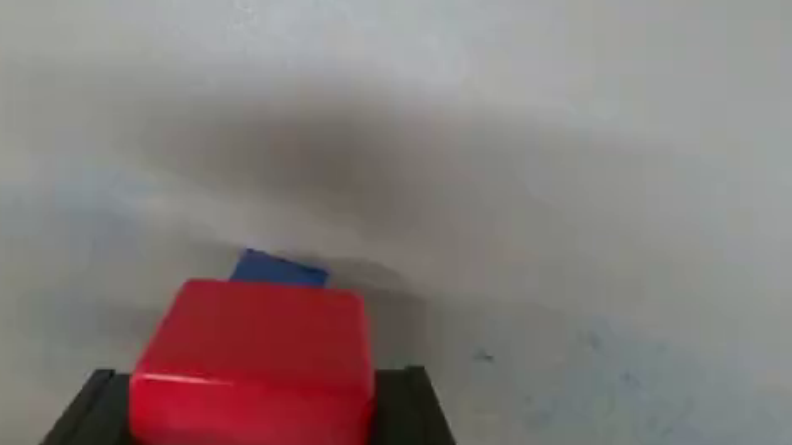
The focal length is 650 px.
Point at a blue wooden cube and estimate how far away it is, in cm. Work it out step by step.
Pixel: (279, 267)
Opposite edges: (235, 264), (327, 271)
Size in the image = √((327 - 235)² + (271 - 264)²) = 92 px
True size ≈ 3.2 cm
Depth = focal length × true size / size in the image = 650 × 3.2 / 92 = 22.6 cm
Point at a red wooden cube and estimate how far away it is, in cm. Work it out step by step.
Pixel: (250, 427)
Opposite edges: (128, 416), (365, 439)
Size in the image = √((365 - 128)² + (439 - 416)²) = 238 px
True size ≈ 4.4 cm
Depth = focal length × true size / size in the image = 650 × 4.4 / 238 = 12.0 cm
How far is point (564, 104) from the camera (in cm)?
21.9
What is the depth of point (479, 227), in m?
0.227
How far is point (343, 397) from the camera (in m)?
0.117
